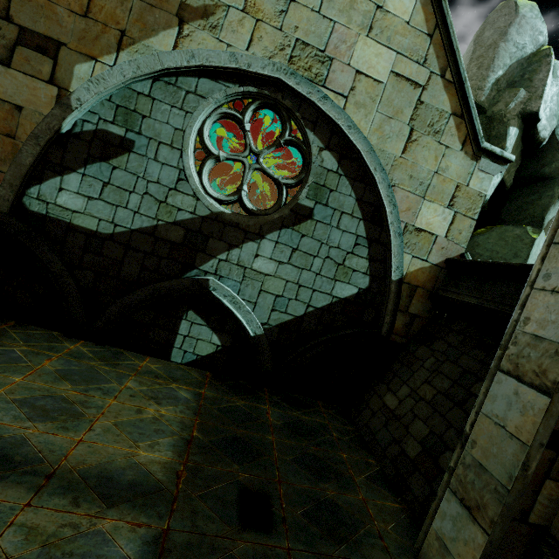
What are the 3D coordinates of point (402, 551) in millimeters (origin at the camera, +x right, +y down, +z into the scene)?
(1634, 3624, 3723)

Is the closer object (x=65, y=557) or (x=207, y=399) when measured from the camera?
(x=65, y=557)

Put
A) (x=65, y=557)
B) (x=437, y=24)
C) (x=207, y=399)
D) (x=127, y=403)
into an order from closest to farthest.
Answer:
(x=65, y=557)
(x=127, y=403)
(x=207, y=399)
(x=437, y=24)

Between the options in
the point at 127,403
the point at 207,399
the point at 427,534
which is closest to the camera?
the point at 427,534

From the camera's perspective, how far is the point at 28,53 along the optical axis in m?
5.46

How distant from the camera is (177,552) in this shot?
2.85 metres

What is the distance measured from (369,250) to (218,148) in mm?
8248

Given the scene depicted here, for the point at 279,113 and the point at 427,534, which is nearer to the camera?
the point at 427,534

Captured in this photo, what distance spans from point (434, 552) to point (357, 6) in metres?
9.72

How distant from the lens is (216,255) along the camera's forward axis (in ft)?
21.2

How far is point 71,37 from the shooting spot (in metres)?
5.51

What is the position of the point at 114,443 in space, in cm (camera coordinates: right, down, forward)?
(-228, 227, 387)

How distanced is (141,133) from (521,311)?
24.0 feet

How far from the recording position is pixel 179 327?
21.2ft

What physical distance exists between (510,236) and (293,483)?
1262 cm

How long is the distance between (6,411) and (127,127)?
17.9ft

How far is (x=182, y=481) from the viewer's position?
12.0 feet

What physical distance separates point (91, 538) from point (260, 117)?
1302cm

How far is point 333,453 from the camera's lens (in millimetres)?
5246

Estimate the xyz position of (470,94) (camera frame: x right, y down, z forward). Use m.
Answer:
(4.45, -4.31, 6.52)

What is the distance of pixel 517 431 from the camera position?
3070 millimetres

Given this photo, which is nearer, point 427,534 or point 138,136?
point 427,534

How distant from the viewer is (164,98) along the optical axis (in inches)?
233
